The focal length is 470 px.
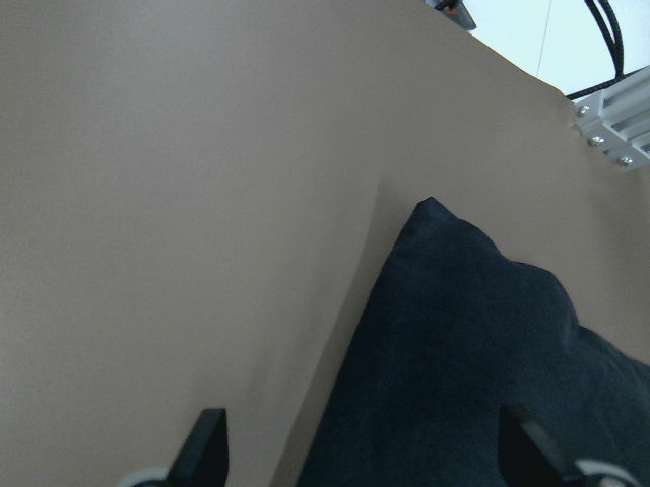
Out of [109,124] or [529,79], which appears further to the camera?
[529,79]

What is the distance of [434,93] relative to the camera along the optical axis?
1.024 feet

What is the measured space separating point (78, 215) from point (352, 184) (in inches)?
5.32

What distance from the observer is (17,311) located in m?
0.17

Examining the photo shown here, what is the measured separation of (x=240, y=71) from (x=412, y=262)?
139 millimetres

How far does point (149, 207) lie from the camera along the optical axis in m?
0.21

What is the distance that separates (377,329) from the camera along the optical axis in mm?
232

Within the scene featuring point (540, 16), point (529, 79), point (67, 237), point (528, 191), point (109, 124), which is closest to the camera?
point (67, 237)

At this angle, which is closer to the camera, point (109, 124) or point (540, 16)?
point (109, 124)

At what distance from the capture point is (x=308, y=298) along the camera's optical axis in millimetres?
224

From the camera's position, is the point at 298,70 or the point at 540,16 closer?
the point at 298,70

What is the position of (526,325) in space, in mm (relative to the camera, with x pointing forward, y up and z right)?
(251, -42, 107)

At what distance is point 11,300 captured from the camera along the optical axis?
17.2 centimetres

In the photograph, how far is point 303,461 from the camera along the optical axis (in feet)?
0.66

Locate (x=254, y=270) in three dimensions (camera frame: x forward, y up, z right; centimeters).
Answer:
(21.7, -1.1, -3.3)

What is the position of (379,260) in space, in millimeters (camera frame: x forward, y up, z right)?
(248, -7, 28)

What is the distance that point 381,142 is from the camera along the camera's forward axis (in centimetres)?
28.0

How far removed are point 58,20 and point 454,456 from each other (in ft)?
0.91

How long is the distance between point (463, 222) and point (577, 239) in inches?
3.92

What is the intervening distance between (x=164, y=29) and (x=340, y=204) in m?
0.13

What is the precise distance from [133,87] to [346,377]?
173mm

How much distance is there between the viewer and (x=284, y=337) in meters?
0.21

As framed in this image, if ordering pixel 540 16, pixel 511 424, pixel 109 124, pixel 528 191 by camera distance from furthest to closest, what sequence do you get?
pixel 540 16, pixel 528 191, pixel 109 124, pixel 511 424
